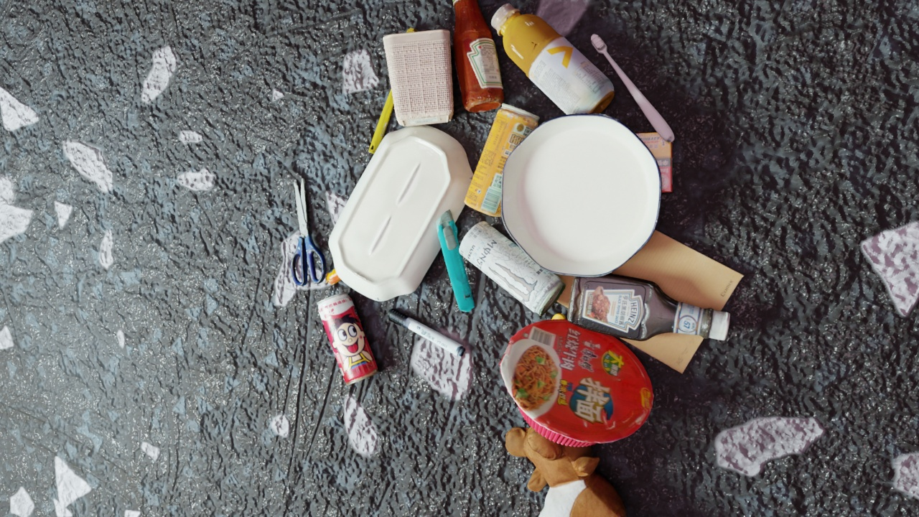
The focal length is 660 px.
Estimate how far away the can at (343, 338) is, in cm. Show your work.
Opposite edges: (331, 296), (363, 379)
Physical span parallel to the image plane ~ 13.5 cm
Span in pixels = sqrt((363 - 331)**2 + (379 - 296)**2) = 89 px
Depth = focal length * physical span / span in pixels = 660 * 13.5 / 89 = 100.1 cm
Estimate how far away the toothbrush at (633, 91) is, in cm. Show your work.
Opposite edges: (592, 35), (672, 141)
Physical span parallel to the image plane ~ 17.1 cm
Span in pixels = sqrt((672 - 592)**2 + (141 - 35)**2) = 133 px
Depth = focal length * physical span / span in pixels = 660 * 17.1 / 133 = 84.9 cm
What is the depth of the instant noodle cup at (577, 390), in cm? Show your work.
Opposite edges: (503, 383), (651, 383)
Physical span parallel to the image plane ~ 18.8 cm
Span in pixels = 651 - 503 = 148 px
Depth = focal length * physical span / span in pixels = 660 * 18.8 / 148 = 83.8 cm
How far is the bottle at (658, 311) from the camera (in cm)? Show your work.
Opposite edges: (571, 297), (728, 328)
Physical span parallel to the image plane ~ 20.6 cm
Span in pixels = sqrt((728 - 571)**2 + (328 - 297)**2) = 160 px
Depth = focal length * physical span / span in pixels = 660 * 20.6 / 160 = 85.0 cm
